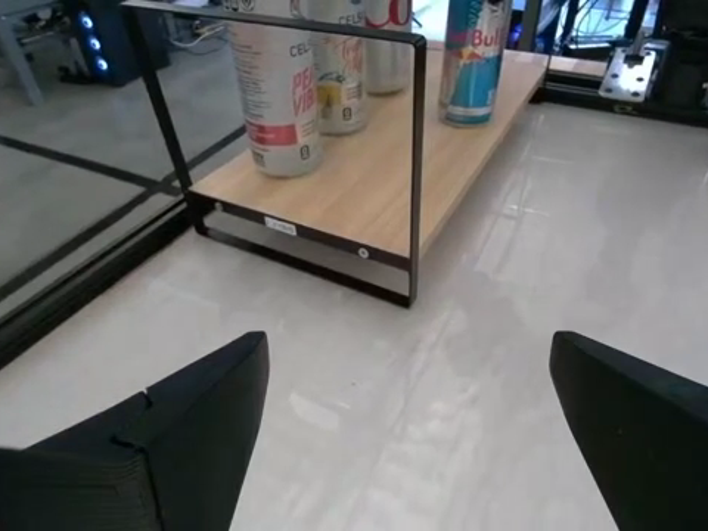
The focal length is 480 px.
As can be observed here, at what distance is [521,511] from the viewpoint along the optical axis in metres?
0.24

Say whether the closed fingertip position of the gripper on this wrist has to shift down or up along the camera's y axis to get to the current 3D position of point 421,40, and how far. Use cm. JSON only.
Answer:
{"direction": "up", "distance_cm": 12.4}

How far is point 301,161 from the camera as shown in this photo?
387mm

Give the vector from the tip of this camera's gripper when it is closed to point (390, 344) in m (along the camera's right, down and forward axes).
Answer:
(0.012, 0.033, 0.215)

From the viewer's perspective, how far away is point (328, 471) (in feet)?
0.85

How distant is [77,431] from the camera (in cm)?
6.3

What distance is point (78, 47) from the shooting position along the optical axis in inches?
116.29

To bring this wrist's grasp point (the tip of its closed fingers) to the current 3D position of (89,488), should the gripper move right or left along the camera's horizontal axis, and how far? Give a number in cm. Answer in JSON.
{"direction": "left", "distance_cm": 4.0}

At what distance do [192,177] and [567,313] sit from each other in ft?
1.03

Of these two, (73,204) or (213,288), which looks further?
(73,204)

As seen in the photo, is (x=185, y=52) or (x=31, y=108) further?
(x=185, y=52)

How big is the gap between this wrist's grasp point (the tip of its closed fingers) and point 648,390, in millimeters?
49

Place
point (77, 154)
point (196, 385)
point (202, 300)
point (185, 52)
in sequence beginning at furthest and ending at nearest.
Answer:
point (185, 52)
point (77, 154)
point (202, 300)
point (196, 385)

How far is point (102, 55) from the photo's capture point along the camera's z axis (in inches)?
114.95

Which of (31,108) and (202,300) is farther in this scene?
(31,108)

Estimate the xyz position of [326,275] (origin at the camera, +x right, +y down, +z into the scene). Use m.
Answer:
(-0.021, 0.008, 0.376)

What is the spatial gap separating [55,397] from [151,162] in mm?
2198

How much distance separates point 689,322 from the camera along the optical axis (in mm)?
322

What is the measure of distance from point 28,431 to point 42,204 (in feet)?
7.00

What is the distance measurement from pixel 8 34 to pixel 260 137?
123.89 inches

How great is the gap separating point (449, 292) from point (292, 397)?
140 millimetres

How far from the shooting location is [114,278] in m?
0.38

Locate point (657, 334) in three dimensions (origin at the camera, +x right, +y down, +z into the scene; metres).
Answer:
(0.206, 0.047, 0.317)

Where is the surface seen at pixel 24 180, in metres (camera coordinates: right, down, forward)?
(-1.515, -0.390, 2.220)

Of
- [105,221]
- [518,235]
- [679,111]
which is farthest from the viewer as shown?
[105,221]

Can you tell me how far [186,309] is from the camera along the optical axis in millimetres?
357

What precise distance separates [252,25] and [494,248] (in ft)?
0.81
